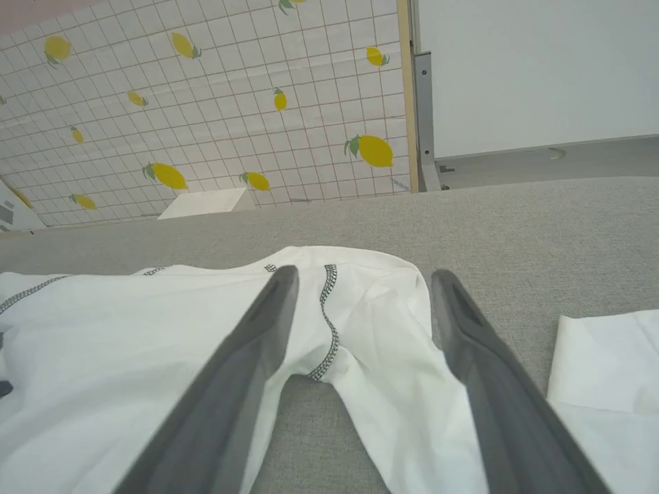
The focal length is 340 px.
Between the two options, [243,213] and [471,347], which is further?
[243,213]

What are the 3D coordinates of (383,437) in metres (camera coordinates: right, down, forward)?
(0.029, 0.100, 0.176)

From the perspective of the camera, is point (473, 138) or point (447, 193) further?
point (473, 138)

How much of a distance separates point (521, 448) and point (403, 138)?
0.815m

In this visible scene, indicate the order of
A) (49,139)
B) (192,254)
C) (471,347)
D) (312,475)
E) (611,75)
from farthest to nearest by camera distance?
(49,139) → (611,75) → (192,254) → (312,475) → (471,347)

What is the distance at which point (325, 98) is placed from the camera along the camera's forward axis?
775mm

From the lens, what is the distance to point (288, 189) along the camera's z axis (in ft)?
3.116

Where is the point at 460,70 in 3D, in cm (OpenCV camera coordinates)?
(34.3, -46.3, 85.6)

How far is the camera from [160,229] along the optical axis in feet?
1.404

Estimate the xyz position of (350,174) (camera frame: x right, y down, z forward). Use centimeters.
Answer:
(5.8, -19.0, 88.9)

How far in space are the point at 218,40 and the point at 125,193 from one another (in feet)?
1.857

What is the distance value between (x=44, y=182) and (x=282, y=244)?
1121 mm

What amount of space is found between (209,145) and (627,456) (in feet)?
3.124

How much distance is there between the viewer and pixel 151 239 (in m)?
0.409

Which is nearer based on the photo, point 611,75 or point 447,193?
point 447,193

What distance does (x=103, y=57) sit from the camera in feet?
2.617

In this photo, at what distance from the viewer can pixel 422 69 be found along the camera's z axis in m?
0.841

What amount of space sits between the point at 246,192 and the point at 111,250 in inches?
22.70

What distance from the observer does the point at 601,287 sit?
0.220 meters

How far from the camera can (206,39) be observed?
0.738 metres

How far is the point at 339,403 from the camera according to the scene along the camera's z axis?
0.656 ft

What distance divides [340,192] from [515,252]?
680mm

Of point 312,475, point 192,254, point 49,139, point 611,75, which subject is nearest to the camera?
point 312,475
